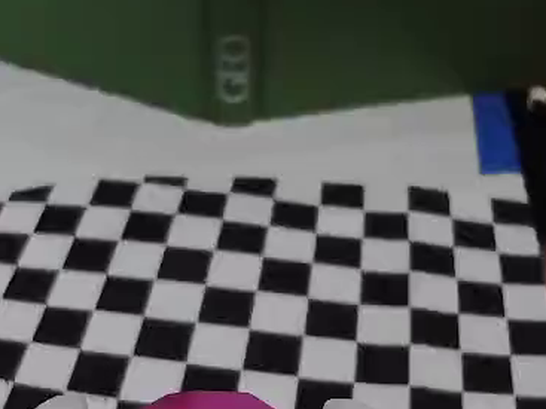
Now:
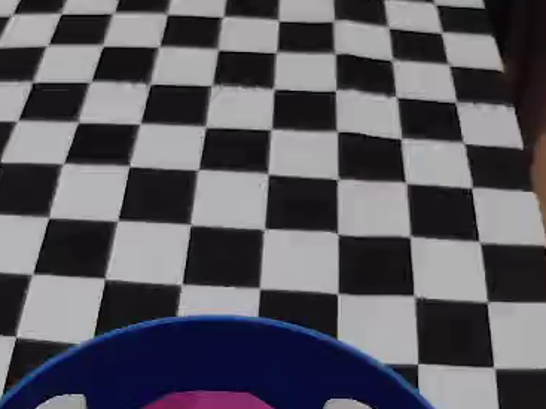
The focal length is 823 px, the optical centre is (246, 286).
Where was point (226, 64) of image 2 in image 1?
[306, 397]
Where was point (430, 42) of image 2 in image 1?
[498, 368]
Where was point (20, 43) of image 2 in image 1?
[103, 350]
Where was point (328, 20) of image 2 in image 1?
[403, 343]
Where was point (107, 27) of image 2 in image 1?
[190, 341]
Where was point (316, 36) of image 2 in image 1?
[391, 364]
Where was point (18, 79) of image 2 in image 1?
[103, 395]
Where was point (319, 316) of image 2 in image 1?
out of view
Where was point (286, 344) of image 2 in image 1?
out of view
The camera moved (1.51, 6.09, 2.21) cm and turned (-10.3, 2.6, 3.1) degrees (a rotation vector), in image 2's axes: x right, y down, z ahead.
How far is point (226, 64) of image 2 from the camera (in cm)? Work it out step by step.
Match in image 1: (306, 397)
Lens distortion: too large to triangulate
Estimated depth ~ 26.6 cm
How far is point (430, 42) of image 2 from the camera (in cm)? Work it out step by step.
Match in image 1: (498, 368)
Lens distortion: too large to triangulate
Estimated depth ~ 27.7 cm
